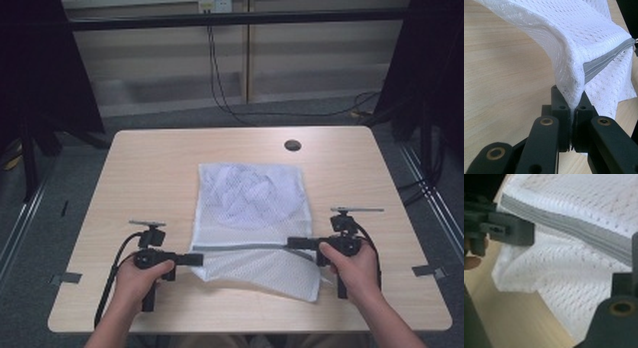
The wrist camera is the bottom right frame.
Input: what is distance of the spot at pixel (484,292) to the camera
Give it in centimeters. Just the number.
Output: 45.6
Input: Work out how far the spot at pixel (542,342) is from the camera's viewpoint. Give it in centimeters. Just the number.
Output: 29.9
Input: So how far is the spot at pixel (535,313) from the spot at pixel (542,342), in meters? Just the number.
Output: 0.036
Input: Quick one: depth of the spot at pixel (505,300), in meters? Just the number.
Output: 0.394
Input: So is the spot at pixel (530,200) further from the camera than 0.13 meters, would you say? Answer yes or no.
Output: Yes
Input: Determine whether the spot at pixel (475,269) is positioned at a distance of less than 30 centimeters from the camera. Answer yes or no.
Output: No
